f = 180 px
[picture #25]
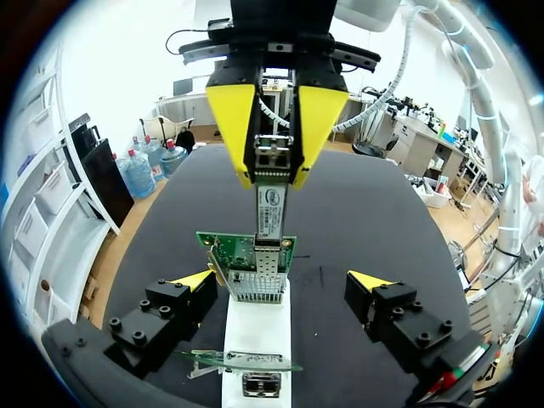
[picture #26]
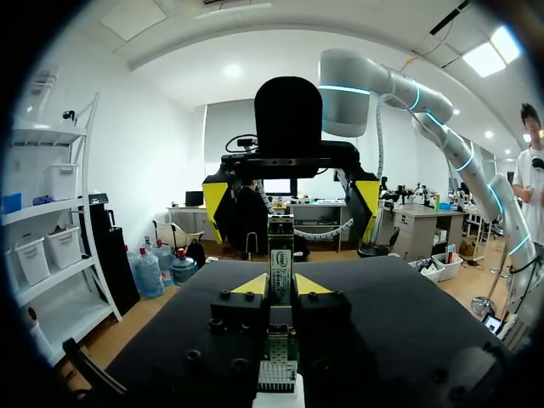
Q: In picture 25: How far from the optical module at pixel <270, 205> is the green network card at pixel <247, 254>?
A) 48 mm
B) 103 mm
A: A
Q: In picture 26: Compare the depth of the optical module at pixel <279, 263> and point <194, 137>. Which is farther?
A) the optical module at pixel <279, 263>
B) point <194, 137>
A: B
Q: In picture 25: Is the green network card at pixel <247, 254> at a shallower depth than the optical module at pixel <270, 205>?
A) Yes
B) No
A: B
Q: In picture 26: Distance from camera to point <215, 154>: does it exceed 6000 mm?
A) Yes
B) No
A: B
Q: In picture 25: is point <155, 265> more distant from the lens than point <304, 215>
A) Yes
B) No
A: B
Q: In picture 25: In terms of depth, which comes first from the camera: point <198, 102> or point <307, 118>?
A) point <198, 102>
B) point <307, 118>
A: B
